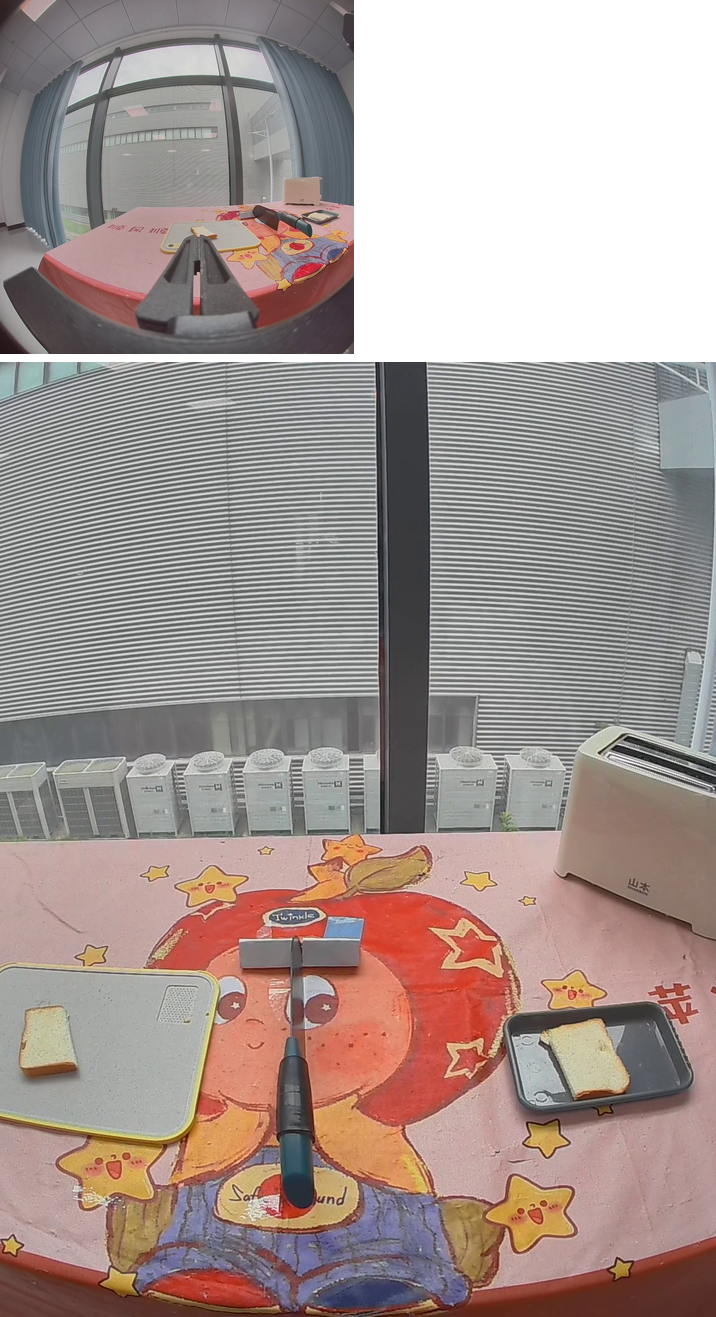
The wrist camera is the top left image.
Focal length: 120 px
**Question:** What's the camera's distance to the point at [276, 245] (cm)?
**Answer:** 21.1 cm.

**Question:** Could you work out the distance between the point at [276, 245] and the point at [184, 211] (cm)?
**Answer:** 46.7 cm.

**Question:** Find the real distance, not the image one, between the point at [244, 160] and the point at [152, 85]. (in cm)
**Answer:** 130.5 cm.

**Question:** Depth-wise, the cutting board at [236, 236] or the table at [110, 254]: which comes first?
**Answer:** The table.

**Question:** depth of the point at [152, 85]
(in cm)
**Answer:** 117.8 cm.

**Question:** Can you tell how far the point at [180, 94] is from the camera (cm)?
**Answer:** 116.9 cm.

